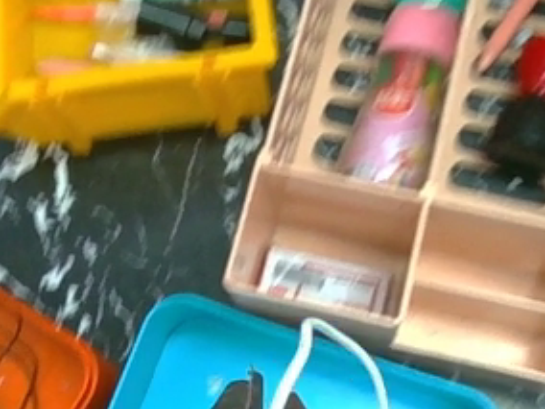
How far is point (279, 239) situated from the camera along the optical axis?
0.475 meters

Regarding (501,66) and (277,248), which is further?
(501,66)

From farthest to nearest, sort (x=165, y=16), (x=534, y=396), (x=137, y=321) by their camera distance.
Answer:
(x=165, y=16) > (x=137, y=321) > (x=534, y=396)

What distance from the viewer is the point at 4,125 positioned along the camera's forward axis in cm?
47.0

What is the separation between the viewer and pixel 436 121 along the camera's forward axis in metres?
0.458

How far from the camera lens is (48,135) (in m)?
0.491

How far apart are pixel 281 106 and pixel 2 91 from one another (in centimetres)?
17.2

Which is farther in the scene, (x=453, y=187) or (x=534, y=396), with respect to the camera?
(x=453, y=187)

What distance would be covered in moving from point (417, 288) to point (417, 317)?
0.121ft

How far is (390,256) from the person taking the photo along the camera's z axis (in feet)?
1.520

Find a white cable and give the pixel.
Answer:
[352,346]

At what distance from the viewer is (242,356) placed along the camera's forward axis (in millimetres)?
456

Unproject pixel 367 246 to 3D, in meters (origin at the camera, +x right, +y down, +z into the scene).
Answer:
(0.053, 0.024, 0.467)

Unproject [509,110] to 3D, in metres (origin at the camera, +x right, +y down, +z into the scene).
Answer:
(0.130, -0.051, 0.463)

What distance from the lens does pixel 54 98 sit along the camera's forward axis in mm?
440

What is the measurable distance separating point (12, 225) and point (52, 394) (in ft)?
0.352

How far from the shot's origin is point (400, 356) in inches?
17.03
